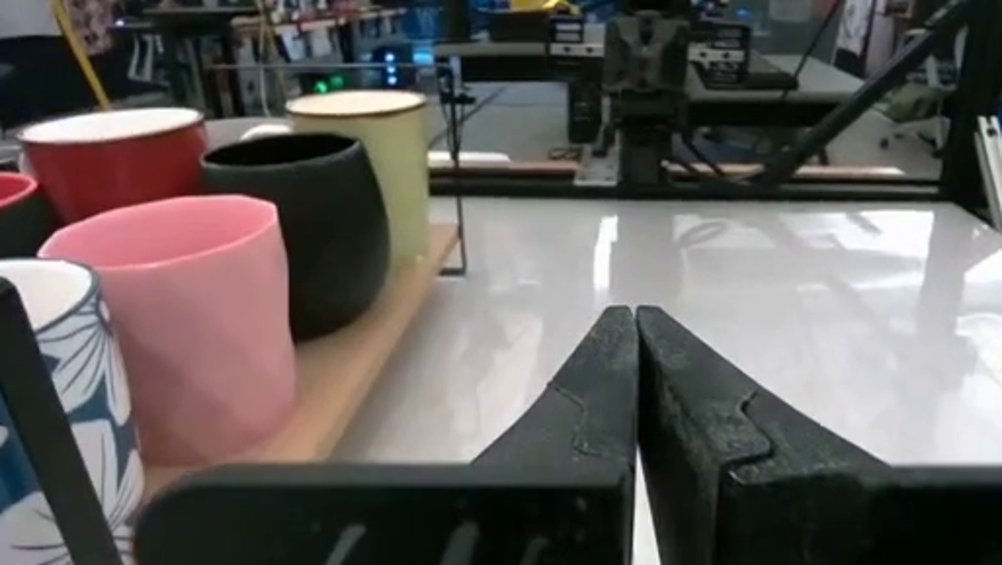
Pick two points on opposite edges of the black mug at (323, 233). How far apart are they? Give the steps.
True size: about 12.6 cm
Edge pixels: (266, 136), (368, 308)
Size in pixels = sqrt((368 - 266)^2 + (308 - 136)^2) = 200 px
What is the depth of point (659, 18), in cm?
56.2
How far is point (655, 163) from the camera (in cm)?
75.7
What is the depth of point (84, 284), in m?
0.199
